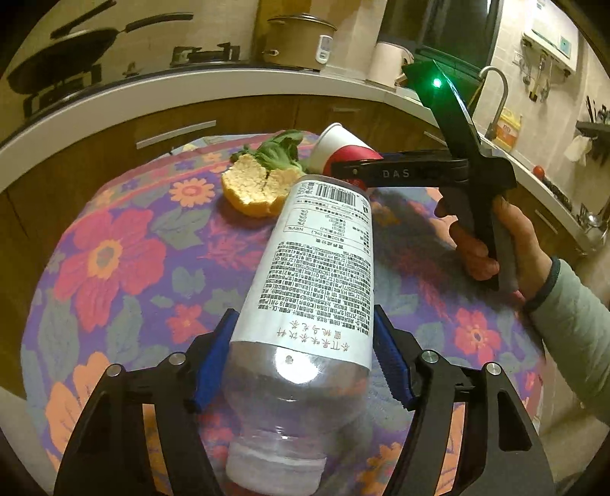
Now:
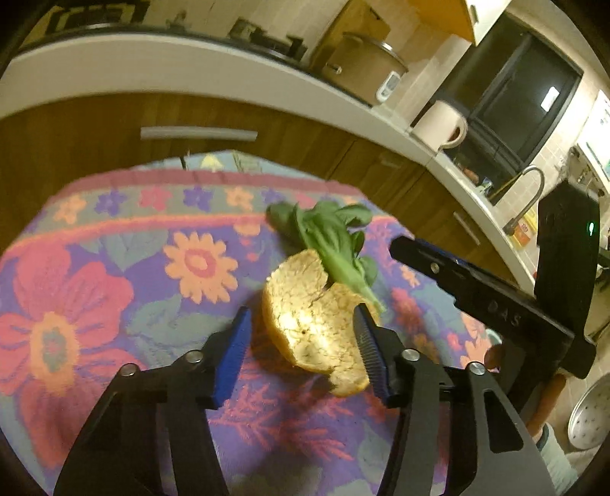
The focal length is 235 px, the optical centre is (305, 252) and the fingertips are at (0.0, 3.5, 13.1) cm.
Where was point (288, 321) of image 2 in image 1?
[248, 200]
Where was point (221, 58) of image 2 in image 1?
[172, 81]
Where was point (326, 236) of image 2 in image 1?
[268, 154]
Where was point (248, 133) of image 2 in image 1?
[209, 122]
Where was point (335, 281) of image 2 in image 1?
[271, 169]
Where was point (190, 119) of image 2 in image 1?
[166, 127]
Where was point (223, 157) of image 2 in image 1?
[196, 141]
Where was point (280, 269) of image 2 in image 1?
[230, 170]
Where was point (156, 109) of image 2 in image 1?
[142, 127]
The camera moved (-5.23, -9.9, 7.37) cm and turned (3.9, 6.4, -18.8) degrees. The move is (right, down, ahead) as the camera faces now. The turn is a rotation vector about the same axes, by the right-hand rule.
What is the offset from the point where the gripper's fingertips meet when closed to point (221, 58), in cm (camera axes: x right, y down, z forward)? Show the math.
In image 1: (172, 81)
Lens distortion: too large to triangulate
Depth by eye ≈ 15.2 cm
Right of the camera ≈ -7.8 cm
Down from the camera ≈ -18.0 cm
From the fingertips = (right, down, depth) − fingertips = (-7.8, -18.0, 15.2) − (0.0, 3.5, 13.1) = (-7.8, -21.5, 2.1) cm
If I closed now, would that point be between the fingertips? no
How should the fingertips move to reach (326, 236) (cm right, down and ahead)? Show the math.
In image 1: (268, 154)
Lens distortion: too large to triangulate
Depth by eye ≈ 18.7 cm
Right of the camera = (x − centre x) × depth / focal length = (326 − 305) × 18.7 / 235 = 1.7 cm
Down from the camera = (y − centre y) × depth / focal length = (236 − 252) × 18.7 / 235 = -1.3 cm
From the fingertips = (right, down, depth) − fingertips = (1.7, -1.3, 18.7) − (0.0, 3.5, 13.1) = (1.7, -4.8, 5.6) cm
If I closed now, would that point be between the fingertips? no
